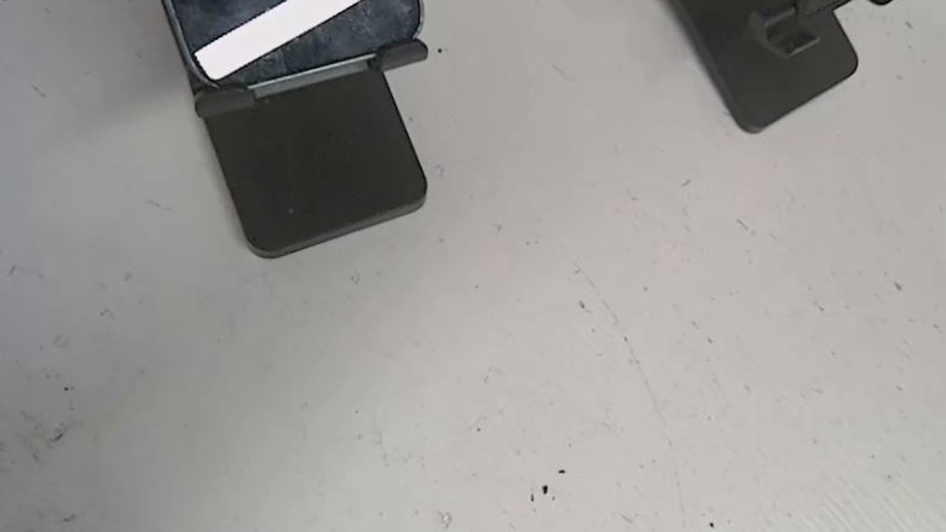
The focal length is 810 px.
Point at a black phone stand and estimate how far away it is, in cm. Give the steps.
Location: (317, 155)
Opposite edges: (222, 175), (408, 134)
Size in the image = sqrt((408 - 222)^2 + (175 - 134)^2) = 190 px
Actual size: about 7.2 cm
Depth = focal length * actual size / size in the image = 810 * 7.2 / 190 = 30.7 cm
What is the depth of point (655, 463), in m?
0.324
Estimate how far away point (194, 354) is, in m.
0.291
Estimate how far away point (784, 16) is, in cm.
35.9
